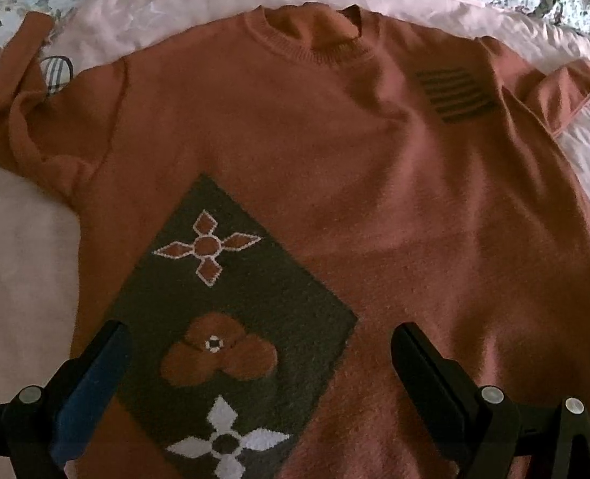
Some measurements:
the depth at the spot at pixel <122, 160>? Measure in mm. A rough figure will do.
=> 259mm
Camera-to-spot at pixel <381, 399> range? Measure in mm. A rough figure will do.
=> 187mm
From the camera's point of view, is the spot at pixel <268, 62> or the spot at pixel <157, 165> farther away?
=> The spot at pixel <268, 62>
